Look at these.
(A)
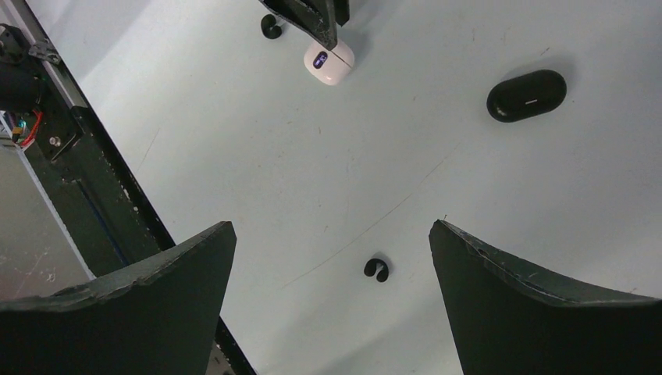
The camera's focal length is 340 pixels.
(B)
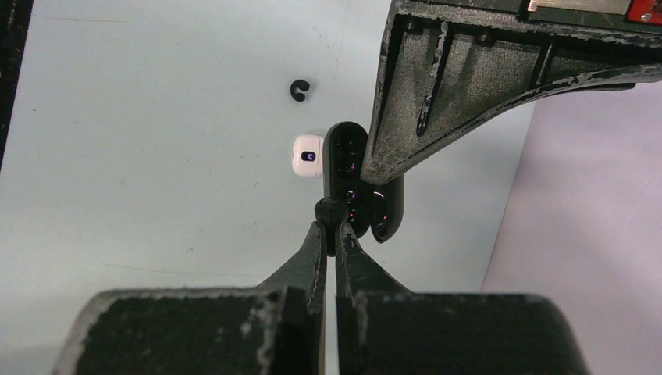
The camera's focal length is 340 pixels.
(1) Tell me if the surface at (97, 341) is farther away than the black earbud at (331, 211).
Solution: no
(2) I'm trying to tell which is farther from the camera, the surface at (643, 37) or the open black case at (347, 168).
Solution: the open black case at (347, 168)
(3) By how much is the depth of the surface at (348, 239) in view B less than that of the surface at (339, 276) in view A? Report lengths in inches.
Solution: 10.4 inches
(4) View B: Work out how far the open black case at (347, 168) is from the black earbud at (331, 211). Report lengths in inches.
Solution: 1.4 inches
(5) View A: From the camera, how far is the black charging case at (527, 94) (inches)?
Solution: 12.0 inches
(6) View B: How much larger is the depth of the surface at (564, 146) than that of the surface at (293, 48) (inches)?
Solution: 5.5 inches
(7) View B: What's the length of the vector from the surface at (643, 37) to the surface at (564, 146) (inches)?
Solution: 21.0 inches
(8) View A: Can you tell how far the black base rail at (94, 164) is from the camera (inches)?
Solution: 18.2 inches
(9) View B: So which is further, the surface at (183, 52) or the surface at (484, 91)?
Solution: the surface at (183, 52)
